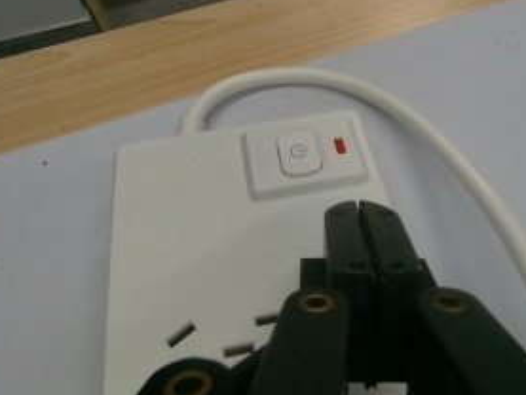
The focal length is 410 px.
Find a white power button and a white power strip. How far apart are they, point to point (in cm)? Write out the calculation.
White power button: pixel (297, 143), depth ≈ 13.8 cm
White power strip: pixel (226, 192), depth ≈ 13.1 cm
Gap across the image ≈ 2.8 cm
Depth gap = 13.8 - 13.1 = 0.7 cm
Distance = sqrt(gap across the image^2 + depth gap^2) = sqrt(2.8^2 + 0.7^2) = 2.9 cm
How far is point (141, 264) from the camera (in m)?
0.118
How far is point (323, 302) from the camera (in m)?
0.071
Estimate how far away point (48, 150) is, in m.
0.171
